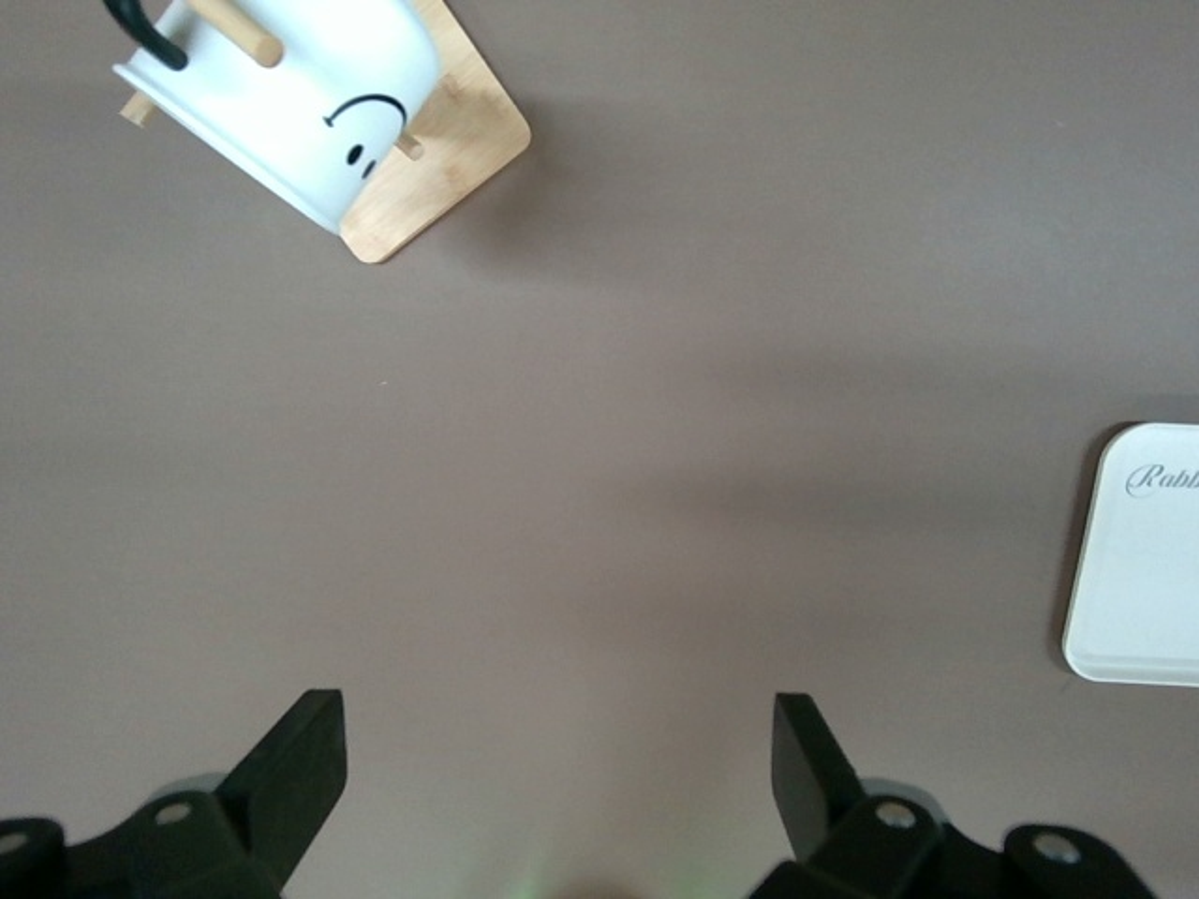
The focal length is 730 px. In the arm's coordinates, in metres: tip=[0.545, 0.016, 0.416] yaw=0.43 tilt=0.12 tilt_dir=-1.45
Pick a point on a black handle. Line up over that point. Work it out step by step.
Black handle: at (139, 32)
Where the gripper would land: (611, 429)
Error right in the image ≈ -0.143 m
Error up in the image ≈ 0.185 m
Image right, in the arm's axes = (cos(yaw), sin(yaw)) = (cos(0.43), sin(0.43)) = (0.909, 0.417)
Image up, in the arm's axes = (-sin(yaw), cos(yaw)) = (-0.417, 0.909)
Move = error right × image right + error up × image up = -0.143 × (0.909, 0.417) + 0.185 × (-0.417, 0.909) = (-0.207, 0.109) m
Goal = tip + move = (0.545, 0.016) + (-0.207, 0.109) = (0.338, 0.125) m
Distance to move = √((-0.207)² + 0.109²) = 0.234 m
Already lined up (within 0.02 m)? 0.234 ≥ 0.02, so no
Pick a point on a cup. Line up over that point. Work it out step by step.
Cup: at (302, 88)
Where the gripper would land: (611, 429)
Error right in the image ≈ -0.101 m
Error up in the image ≈ 0.174 m
Image right, in the arm's axes = (cos(yaw), sin(yaw)) = (cos(0.43), sin(0.43)) = (0.909, 0.417)
Image up, in the arm's axes = (-sin(yaw), cos(yaw)) = (-0.417, 0.909)
Move = error right × image right + error up × image up = -0.101 × (0.909, 0.417) + 0.174 × (-0.417, 0.909) = (-0.164, 0.116) m
Goal = tip + move = (0.545, 0.016) + (-0.164, 0.116) = (0.381, 0.132) m
Distance to move = √((-0.164)² + 0.116²) = 0.201 m
Already lined up (within 0.02 m)? 0.201 ≥ 0.02, so no
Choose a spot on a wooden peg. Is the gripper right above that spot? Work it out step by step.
Wooden peg: at (259, 45)
Where the gripper would land: (611, 429)
Error right in the image ≈ -0.093 m
Error up in the image ≈ 0.172 m
Image right, in the arm's axes = (cos(yaw), sin(yaw)) = (cos(0.43), sin(0.43)) = (0.909, 0.417)
Image up, in the arm's axes = (-sin(yaw), cos(yaw)) = (-0.417, 0.909)
Move = error right × image right + error up × image up = -0.093 × (0.909, 0.417) + 0.172 × (-0.417, 0.909) = (-0.156, 0.118) m
Goal = tip + move = (0.545, 0.016) + (-0.156, 0.118) = (0.389, 0.134) m
Distance to move = √((-0.156)² + 0.118²) = 0.196 m
Lined up (within 0.02 m)? 0.196 ≥ 0.02, so no
